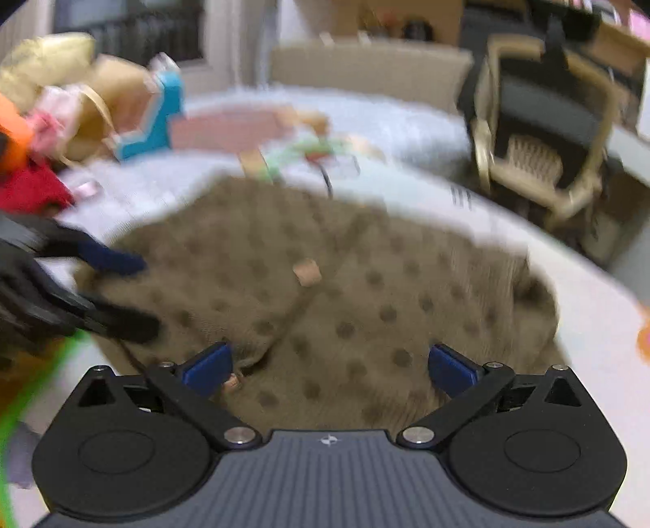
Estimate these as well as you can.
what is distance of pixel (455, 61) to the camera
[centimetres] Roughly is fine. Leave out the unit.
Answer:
102
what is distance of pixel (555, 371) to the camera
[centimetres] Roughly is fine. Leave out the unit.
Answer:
7
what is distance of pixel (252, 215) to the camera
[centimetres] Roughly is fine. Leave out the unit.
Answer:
22
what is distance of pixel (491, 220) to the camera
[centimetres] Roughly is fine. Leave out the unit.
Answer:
30
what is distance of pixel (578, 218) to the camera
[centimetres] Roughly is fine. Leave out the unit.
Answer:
74
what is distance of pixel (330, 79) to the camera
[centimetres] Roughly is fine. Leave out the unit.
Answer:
148
